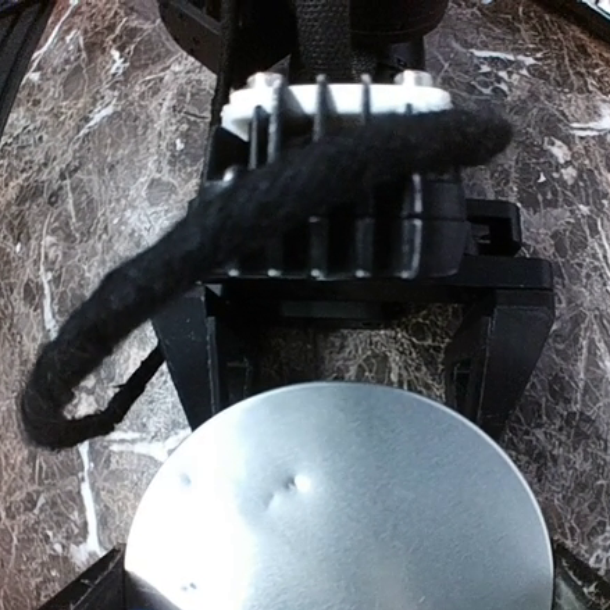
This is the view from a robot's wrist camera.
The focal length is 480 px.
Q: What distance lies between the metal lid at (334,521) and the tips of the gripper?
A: approx 0.020 m
